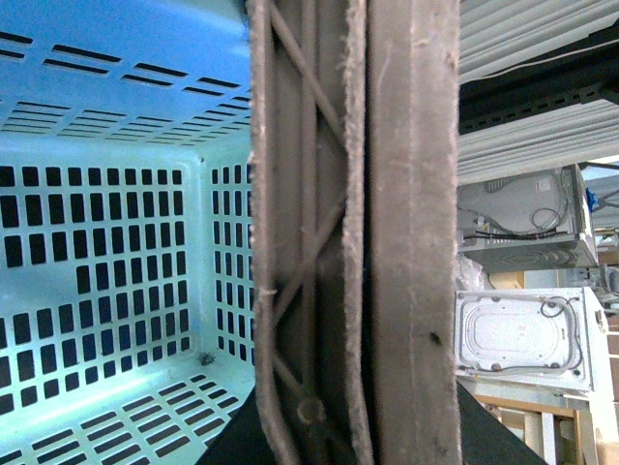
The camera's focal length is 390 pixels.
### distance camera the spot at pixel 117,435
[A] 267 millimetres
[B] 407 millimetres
A

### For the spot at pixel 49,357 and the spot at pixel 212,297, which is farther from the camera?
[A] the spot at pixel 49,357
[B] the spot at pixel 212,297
B

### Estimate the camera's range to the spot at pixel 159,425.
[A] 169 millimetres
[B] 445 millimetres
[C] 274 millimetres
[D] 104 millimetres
C

